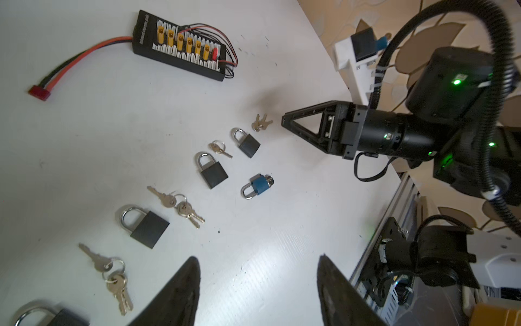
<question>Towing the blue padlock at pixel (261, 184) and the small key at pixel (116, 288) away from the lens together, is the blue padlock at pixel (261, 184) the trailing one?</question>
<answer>no</answer>
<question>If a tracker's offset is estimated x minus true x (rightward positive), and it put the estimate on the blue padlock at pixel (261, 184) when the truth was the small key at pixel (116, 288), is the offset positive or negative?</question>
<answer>positive</answer>
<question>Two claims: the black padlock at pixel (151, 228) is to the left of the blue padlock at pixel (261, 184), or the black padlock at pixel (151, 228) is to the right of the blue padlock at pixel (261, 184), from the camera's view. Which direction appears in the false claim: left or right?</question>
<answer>right</answer>
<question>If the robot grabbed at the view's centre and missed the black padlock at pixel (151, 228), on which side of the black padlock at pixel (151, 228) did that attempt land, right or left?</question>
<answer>right</answer>
